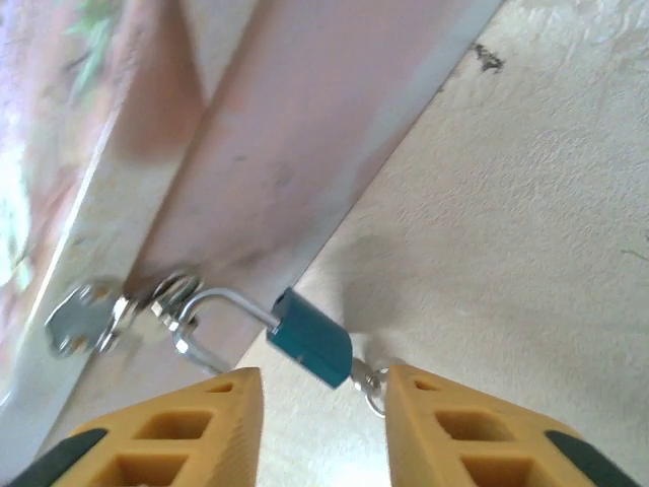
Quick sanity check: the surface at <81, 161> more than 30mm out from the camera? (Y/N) Y
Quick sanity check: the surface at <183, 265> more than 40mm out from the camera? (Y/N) Y
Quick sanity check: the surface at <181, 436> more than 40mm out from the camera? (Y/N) Y
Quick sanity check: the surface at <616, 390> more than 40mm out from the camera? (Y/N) Y
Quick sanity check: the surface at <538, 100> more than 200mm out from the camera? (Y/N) N
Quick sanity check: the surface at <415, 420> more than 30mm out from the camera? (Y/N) Y
